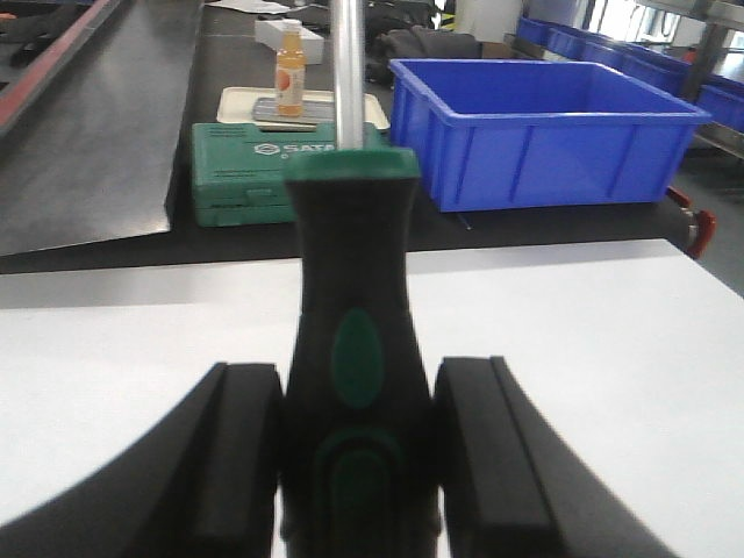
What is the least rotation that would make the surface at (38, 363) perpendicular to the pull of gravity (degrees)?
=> ~0°.
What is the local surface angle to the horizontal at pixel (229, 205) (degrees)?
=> ~86°.
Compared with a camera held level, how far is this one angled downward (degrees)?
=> ~36°.
